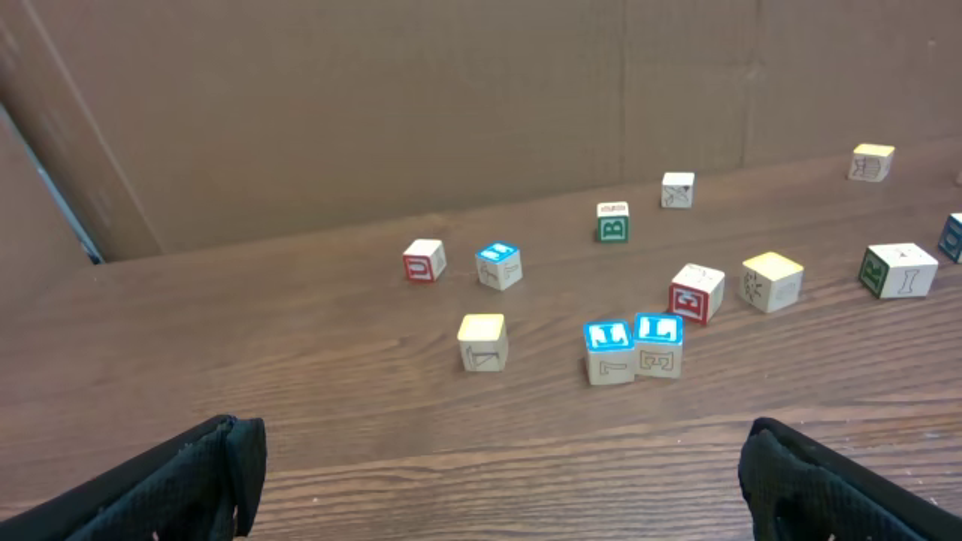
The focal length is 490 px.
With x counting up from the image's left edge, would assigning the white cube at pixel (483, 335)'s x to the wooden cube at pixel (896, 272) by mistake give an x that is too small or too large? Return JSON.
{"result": "too small"}
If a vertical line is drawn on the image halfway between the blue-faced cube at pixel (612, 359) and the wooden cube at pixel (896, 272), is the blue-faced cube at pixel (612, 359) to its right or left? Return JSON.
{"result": "left"}
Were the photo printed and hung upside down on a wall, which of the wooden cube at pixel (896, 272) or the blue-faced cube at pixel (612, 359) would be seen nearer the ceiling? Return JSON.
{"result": "the blue-faced cube"}
